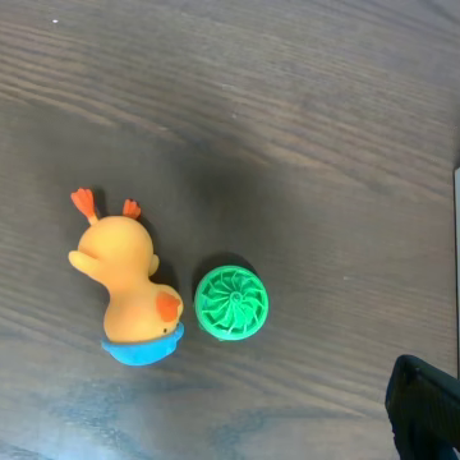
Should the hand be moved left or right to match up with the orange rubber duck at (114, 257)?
left
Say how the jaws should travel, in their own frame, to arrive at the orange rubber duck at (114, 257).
left by 4.5 cm, down by 6.3 cm and forward by 16.5 cm
